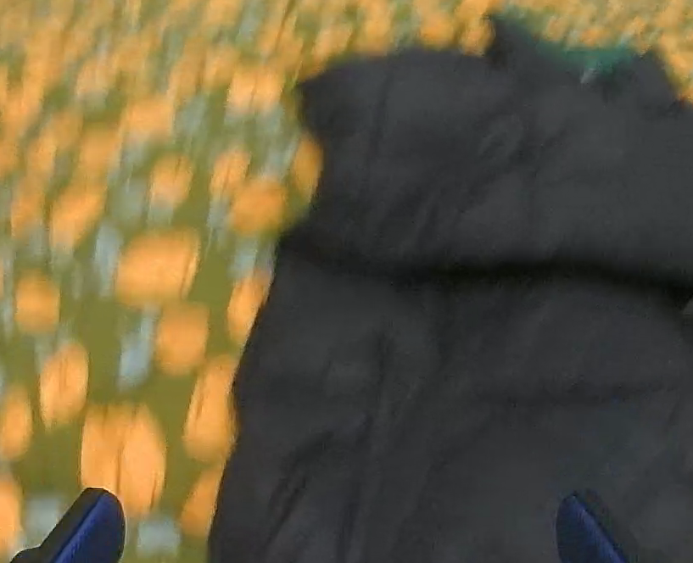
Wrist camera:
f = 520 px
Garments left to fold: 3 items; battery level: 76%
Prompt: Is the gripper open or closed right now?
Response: The gripper is open, with its two blue fingertips well apart.

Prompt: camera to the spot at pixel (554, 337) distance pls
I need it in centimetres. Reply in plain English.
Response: Around 25.3 cm.

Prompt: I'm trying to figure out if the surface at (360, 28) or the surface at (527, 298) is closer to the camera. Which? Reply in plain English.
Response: the surface at (527, 298)

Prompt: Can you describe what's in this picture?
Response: A dark, wrinkled piece of fabric that looks like a garment lies on a green cloth with an orange and pale blue pattern, with two blue gripper tips at the bottom edge.

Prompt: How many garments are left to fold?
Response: 3 items

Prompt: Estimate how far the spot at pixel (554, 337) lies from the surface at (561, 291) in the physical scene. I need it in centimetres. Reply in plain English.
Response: About 3.3 cm, straight-line.

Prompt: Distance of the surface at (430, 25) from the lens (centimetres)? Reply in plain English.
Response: Roughly 49.0 cm from the viewpoint.

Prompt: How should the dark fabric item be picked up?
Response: Pinch a fold or an edge of the fabric firmly and lift it slowly, taking care not to grab the patterned cloth underneath.

